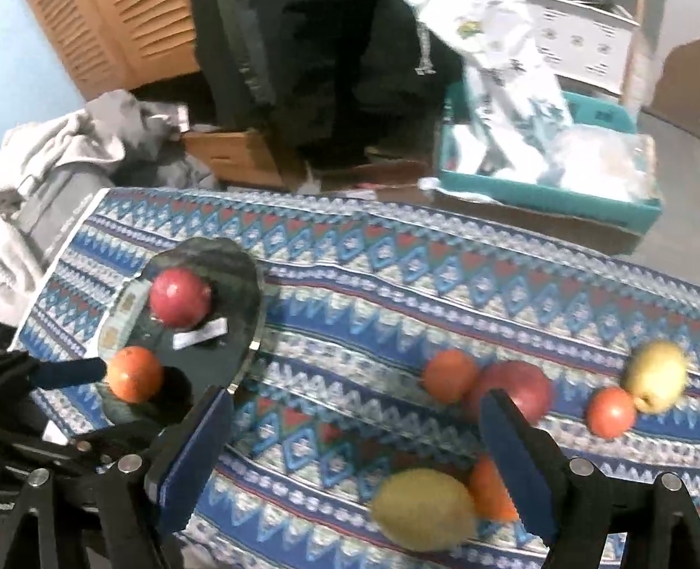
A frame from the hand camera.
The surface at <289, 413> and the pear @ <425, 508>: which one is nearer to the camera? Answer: The pear @ <425, 508> is closer to the camera.
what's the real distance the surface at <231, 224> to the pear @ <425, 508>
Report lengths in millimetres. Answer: roughly 396 mm
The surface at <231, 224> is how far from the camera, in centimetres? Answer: Roughly 44.8 cm from the viewpoint.
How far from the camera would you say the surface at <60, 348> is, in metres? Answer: Its depth is about 0.415 m.
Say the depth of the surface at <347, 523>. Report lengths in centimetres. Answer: Looks like 24.4 cm.
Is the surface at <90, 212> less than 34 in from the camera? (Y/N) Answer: Y
